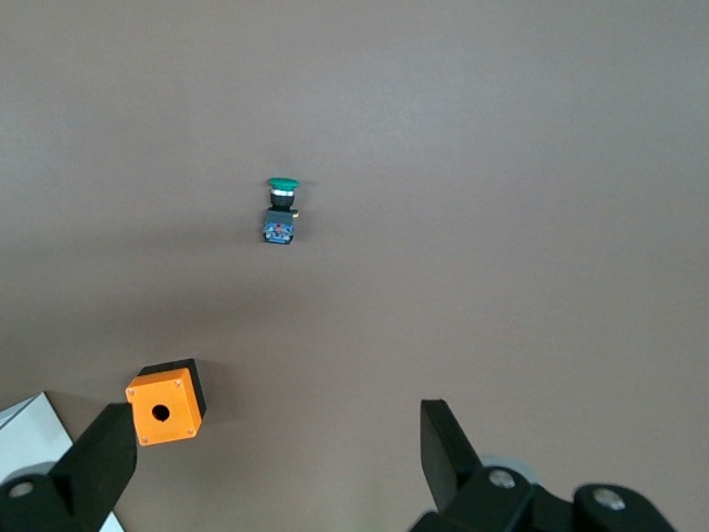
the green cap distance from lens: 585mm
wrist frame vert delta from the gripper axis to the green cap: Up 69mm
